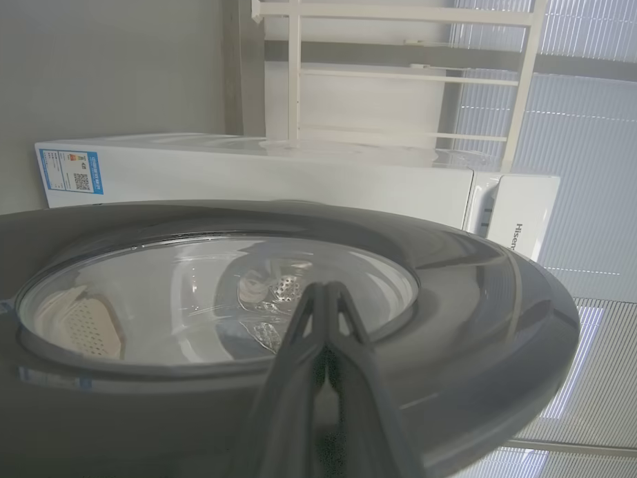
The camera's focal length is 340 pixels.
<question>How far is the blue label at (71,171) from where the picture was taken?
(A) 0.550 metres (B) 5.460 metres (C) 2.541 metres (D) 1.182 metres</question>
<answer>A</answer>
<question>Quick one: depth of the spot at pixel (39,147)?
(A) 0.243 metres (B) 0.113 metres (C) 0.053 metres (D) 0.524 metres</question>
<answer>D</answer>
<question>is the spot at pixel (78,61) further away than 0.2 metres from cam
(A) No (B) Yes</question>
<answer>B</answer>
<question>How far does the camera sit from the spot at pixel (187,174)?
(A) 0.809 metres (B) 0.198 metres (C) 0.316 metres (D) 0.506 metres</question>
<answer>D</answer>
